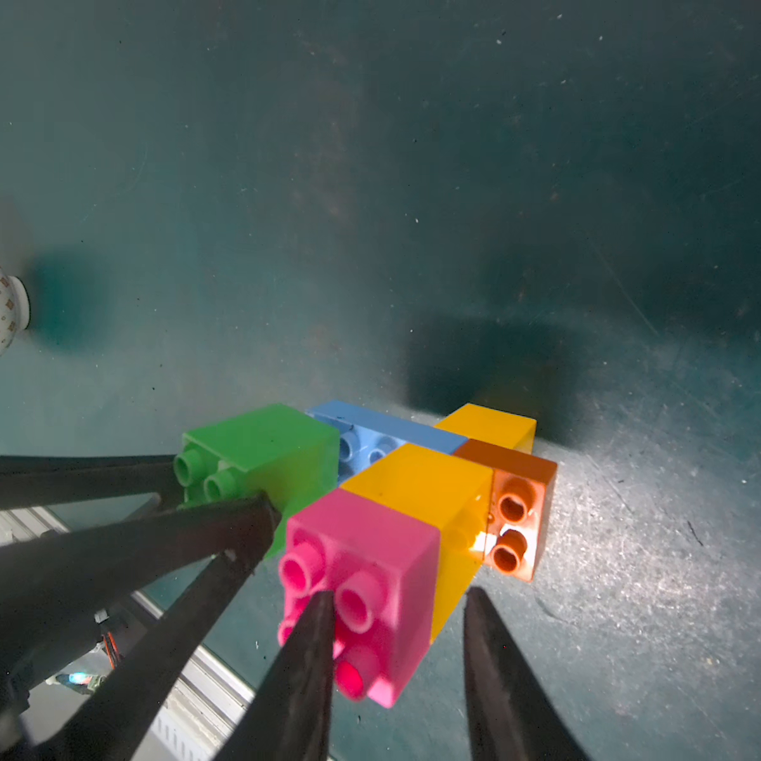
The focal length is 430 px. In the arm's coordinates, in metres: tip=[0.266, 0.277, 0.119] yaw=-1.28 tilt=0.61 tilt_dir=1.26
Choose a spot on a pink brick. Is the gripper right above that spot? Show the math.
Pink brick: at (361, 526)
Where the gripper would land: (390, 617)
Offset right in the image ≈ -0.009 m
Offset up in the image ≈ 0.017 m
Image right, in the arm's axes = (cos(yaw), sin(yaw)) = (cos(-1.28), sin(-1.28)) = (0.287, -0.958)
Image up, in the arm's axes = (-sin(yaw), cos(yaw)) = (0.958, 0.287)
Move = offset right × image right + offset up × image up = -0.009 × (0.287, -0.958) + 0.017 × (0.958, 0.287) = (0.014, 0.014) m
Goal = tip + move = (0.266, 0.277) + (0.014, 0.014) = (0.280, 0.291) m
Length of the move = √(0.014² + 0.014²) = 0.01980 m
Lined up (within 0.02 m)? 0.01980 < 0.02, so yes
